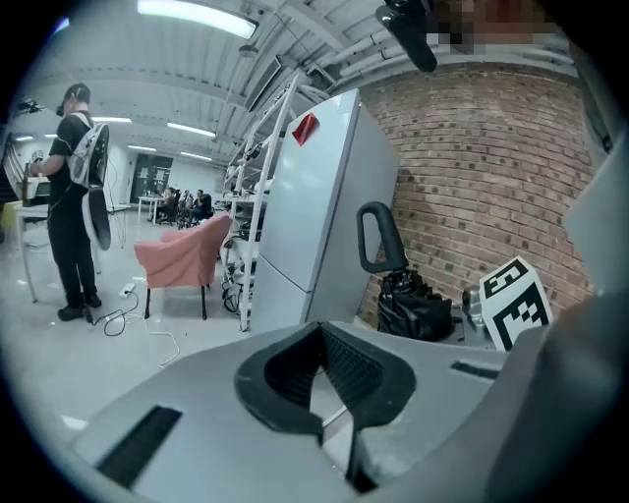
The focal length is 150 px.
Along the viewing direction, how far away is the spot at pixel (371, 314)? ~38.6 in
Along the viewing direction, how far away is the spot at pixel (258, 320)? ~35.4 in
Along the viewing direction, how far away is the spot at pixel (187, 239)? ~32.4 in
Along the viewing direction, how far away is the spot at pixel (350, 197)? ~22.4 in
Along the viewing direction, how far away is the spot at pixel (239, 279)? ~46.3 in
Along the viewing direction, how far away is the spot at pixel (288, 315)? ~25.1 in
